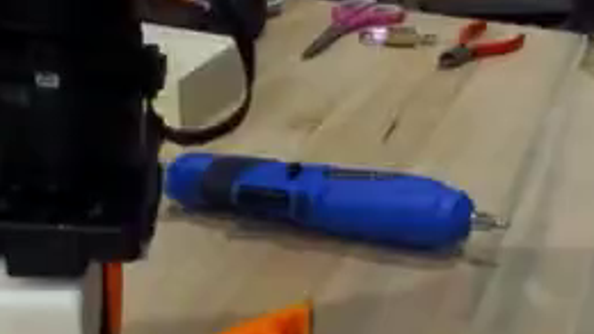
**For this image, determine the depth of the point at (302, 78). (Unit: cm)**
I'd say 81.2 cm.

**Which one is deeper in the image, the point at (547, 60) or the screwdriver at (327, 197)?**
The point at (547, 60), I'd say.

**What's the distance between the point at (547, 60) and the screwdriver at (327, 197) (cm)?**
They're about 43.7 cm apart.

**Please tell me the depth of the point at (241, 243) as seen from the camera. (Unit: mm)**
Looks like 538 mm.

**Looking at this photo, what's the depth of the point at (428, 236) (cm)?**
Maybe 51.2 cm.

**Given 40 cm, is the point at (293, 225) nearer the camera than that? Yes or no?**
no

